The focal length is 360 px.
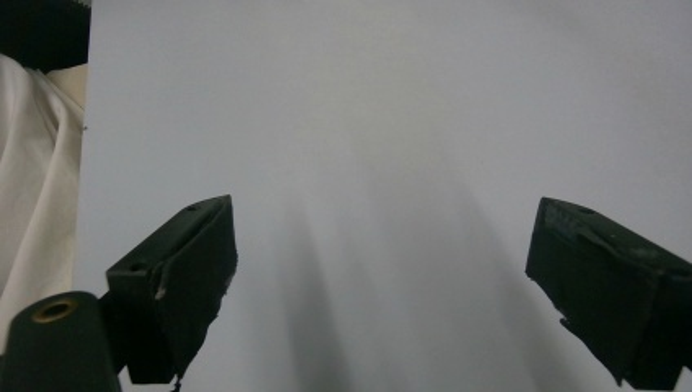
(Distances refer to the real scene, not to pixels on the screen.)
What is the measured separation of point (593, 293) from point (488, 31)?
248 mm

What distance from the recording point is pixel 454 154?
0.673 ft

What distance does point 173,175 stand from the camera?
188 mm

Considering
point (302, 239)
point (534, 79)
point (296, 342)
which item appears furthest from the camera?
point (534, 79)

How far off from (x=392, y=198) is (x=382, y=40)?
13.2cm

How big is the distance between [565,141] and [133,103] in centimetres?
26.4

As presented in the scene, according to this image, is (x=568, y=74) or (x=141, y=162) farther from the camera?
(x=568, y=74)

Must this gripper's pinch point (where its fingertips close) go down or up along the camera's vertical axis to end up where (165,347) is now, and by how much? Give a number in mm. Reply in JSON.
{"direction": "down", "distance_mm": 21}

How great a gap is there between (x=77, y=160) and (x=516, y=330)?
0.888ft

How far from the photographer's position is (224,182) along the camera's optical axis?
18.7 cm

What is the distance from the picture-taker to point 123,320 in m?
0.063

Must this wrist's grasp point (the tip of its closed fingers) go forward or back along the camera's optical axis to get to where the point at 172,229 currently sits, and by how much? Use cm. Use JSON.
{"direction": "back", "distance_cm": 3.7}

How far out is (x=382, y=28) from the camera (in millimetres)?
262

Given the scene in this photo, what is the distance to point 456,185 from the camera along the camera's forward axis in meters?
0.194

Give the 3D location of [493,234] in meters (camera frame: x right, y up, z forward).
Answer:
(0.075, -0.020, 0.180)

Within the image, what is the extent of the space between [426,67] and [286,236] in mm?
153

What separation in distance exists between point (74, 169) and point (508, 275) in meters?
0.259

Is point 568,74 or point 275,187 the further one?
point 568,74

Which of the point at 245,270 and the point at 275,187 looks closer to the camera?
the point at 245,270

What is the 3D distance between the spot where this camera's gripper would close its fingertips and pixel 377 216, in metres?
0.070

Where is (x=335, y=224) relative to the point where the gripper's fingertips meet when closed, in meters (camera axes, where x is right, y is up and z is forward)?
(-0.014, -0.008, 0.066)

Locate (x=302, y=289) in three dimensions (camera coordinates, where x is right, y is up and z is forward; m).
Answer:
(-0.019, -0.043, 0.161)

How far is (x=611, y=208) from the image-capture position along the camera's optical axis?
0.192 m

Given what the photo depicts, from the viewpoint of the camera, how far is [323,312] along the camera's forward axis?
0.156m

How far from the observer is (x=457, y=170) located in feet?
0.654

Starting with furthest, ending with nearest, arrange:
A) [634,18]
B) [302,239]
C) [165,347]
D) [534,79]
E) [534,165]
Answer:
[634,18], [534,79], [534,165], [302,239], [165,347]

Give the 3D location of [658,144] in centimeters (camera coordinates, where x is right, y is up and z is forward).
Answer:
(19.4, 3.2, 21.8)
